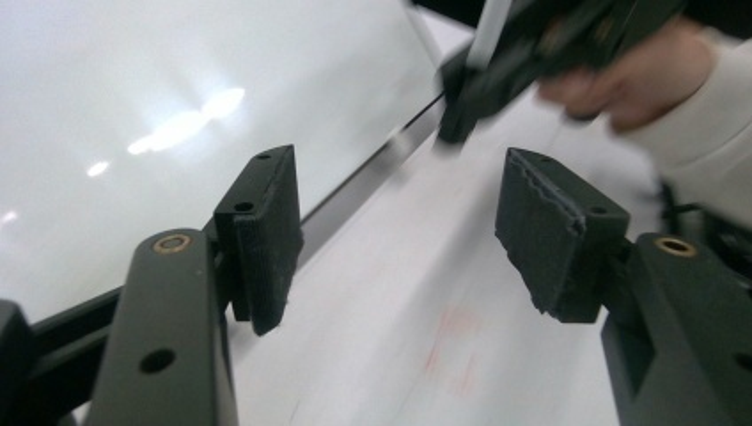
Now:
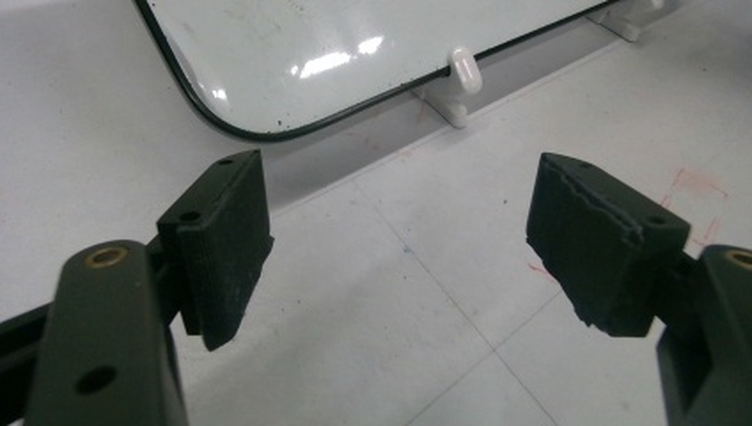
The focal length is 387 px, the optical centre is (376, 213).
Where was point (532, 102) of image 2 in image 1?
[315, 277]
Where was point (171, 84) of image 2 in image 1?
out of view
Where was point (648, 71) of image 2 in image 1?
[414, 206]
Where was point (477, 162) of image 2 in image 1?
[265, 373]
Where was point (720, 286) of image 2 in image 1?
on the gripper
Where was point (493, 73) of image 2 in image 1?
hidden
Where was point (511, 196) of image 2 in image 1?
[299, 403]
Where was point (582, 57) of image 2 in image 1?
[359, 207]
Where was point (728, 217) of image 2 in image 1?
[481, 350]
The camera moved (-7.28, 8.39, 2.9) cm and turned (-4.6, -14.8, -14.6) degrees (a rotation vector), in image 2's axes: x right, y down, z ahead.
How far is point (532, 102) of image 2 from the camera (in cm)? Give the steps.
In image 1: (315, 277)
Lens distortion: small
Corrected for the turn = (315, 277) rotated by (4.6, 14.8, 14.6) degrees = (405, 241)
Parallax in y = 241 - 102 = 139 px
Pixels from centre = 241 - 213 = 28 px
Depth = (focal length × move down - pixels from centre × move ahead) / parallax = (387 × 8.39 - 28 × 2.9) / 139 = (3246.93 - 81.2) / 139 = 3165.73 / 139 = 22.8 cm
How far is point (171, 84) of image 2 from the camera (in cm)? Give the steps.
In image 1: out of view, so can't triangulate
Depth by eye ≈ 20.5 cm
